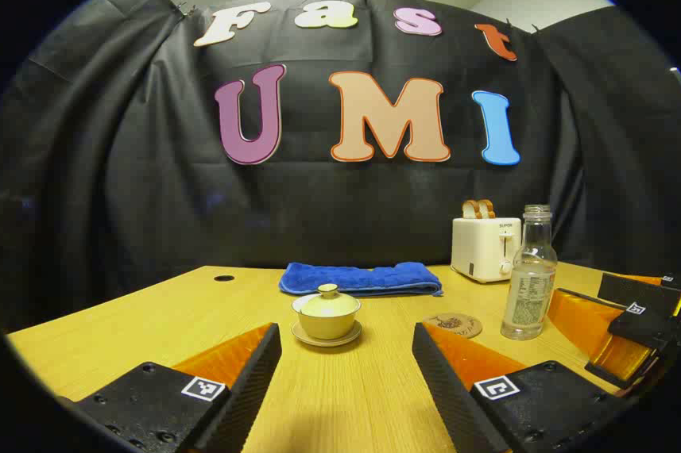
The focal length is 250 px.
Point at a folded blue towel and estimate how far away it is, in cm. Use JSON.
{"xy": [359, 278], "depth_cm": 47.2}
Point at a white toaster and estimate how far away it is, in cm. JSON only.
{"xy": [485, 247], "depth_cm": 47.2}
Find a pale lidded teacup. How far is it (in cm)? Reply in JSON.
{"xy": [326, 312], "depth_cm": 26.1}
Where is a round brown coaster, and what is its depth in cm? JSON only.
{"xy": [454, 324], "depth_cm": 30.6}
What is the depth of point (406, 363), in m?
0.22
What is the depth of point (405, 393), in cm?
16.9
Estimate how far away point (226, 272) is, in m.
0.64
